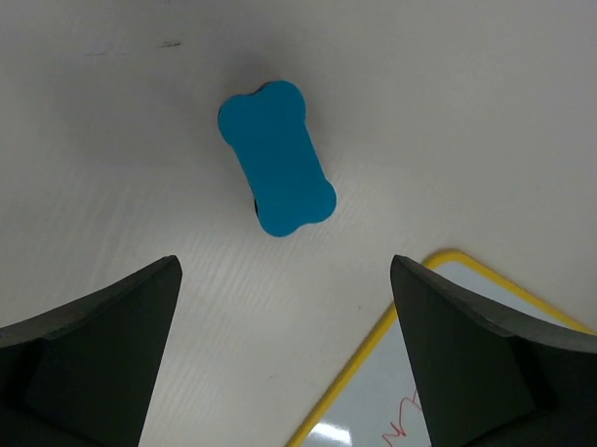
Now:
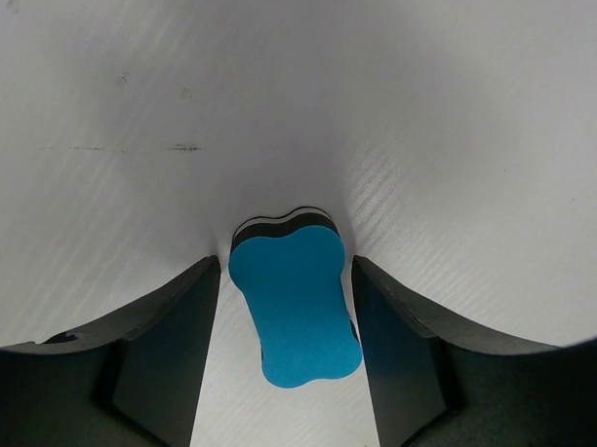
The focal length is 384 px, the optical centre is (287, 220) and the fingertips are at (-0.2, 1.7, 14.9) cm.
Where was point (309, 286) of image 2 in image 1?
[285, 134]
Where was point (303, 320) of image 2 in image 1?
[285, 167]
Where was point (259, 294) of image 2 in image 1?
[245, 146]
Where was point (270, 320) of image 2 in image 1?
[258, 171]
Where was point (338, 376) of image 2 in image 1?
[321, 218]
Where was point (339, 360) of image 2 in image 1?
[320, 203]
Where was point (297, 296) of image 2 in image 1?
[277, 145]
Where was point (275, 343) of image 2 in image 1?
[265, 192]
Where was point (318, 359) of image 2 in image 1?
[303, 204]
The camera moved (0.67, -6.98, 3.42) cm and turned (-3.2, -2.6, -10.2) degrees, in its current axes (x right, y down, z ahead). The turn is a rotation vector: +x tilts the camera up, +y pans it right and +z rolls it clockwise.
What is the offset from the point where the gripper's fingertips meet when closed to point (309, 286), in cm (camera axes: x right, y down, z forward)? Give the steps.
Match in image 1: (285, 134)
Lens distortion: small
With the camera's turn undone = (285, 134) rotated by (3.2, 2.6, 10.2) degrees = (320, 114)
Parallax in y = 114 − 286 = -172 px
Pixels from centre = 114 − 220 = -106 px
Depth = (focal length × move down − pixels from centre × move ahead) ÷ parallax = (384 × (-6.98) − (-106) × 3.42) ÷ (-172) = (-2680.32 − (-362.52)) ÷ (-172) = -2317.8 ÷ (-172) = 13.5 cm
Right of the camera = (x − centre x) × depth ÷ focal length = (309 − 287) × 13.5 ÷ 384 = 0.8 cm
Down from the camera = (y − centre y) × depth ÷ focal length = (286 − 220) × 13.5 ÷ 384 = 2.3 cm
Offset = (right, down, depth) − fingertips = (0.8, 2.3, 13.5) − (-0.2, 1.7, 14.9) = (1.0, 0.6, -1.4) cm
Would closing now pinch that exact spot? yes
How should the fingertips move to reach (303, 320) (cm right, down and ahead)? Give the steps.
Match in image 1: (285, 167)
Lens distortion: small
With the camera's turn undone = (285, 167) rotated by (3.2, 2.6, 10.2) degrees = (314, 147)
Parallax in y = 147 − 320 = -173 px
Pixels from centre = 147 − 220 = -73 px
Depth = (focal length × move down − pixels from centre × move ahead) ÷ parallax = (384 × (-6.98) − (-73) × 3.42) ÷ (-173) = (-2680.32 − (-249.66)) ÷ (-173) = -2430.66 ÷ (-173) = 14.1 cm
Right of the camera = (x − centre x) × depth ÷ focal length = (303 − 287) × 14.1 ÷ 384 = 0.6 cm
Down from the camera = (y − centre y) × depth ÷ focal length = (320 − 220) × 14.1 ÷ 384 = 3.7 cm
Offset = (right, down, depth) − fingertips = (0.6, 3.7, 14.1) − (-0.2, 1.7, 14.9) = (0.8, 2.0, -0.8) cm
Would closing now pinch that exact spot? yes
